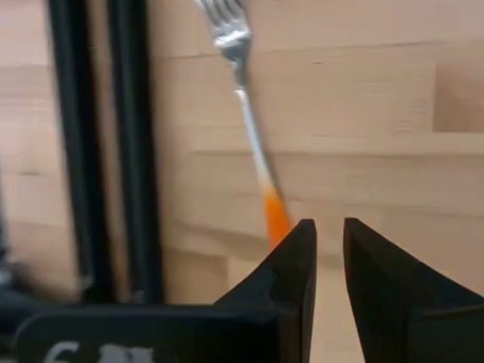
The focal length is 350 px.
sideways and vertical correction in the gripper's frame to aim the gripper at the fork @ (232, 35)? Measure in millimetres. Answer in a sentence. To line the gripper up with the fork @ (232, 35) in its own frame, it should move 49 mm to the left and 64 mm up.
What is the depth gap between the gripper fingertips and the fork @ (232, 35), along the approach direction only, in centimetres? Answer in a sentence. Along where the gripper points, the separation between its tips and the fork @ (232, 35) is 14.5 cm.
